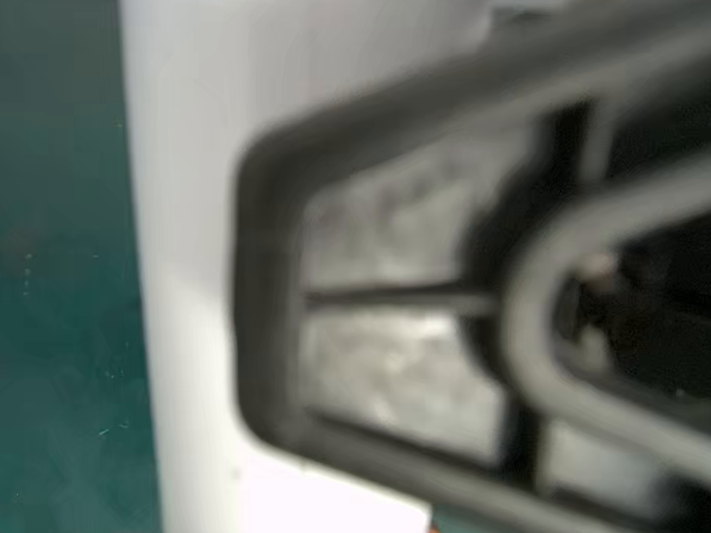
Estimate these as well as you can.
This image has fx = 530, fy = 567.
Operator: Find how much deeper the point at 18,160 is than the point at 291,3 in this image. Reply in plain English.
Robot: Measured from the camera, the point at 18,160 sits behind the point at 291,3 by 21.0 cm.
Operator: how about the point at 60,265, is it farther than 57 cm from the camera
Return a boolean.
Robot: false
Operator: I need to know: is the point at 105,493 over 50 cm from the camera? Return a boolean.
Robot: false
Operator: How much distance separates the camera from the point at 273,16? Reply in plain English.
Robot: The estimated depth of the point at 273,16 from the camera is 4.8 cm.
